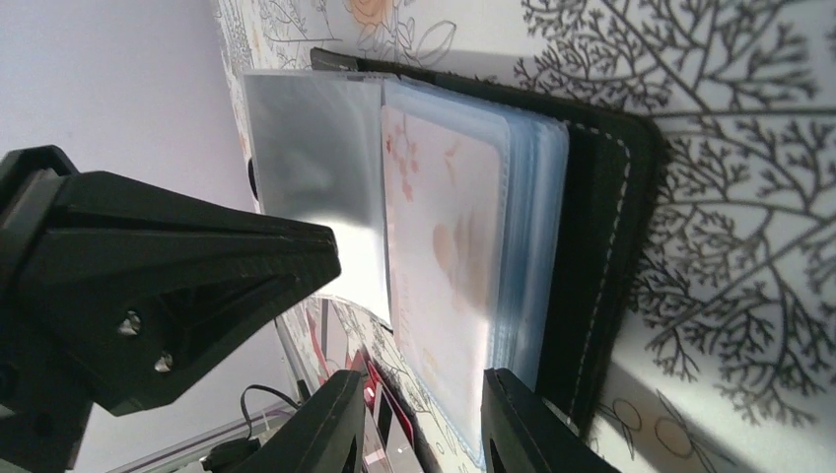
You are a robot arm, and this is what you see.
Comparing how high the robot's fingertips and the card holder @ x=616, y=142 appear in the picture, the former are lower.
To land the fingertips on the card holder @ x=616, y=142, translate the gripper 29 millimetres to the right, 57 millimetres up and 6 millimetres back.
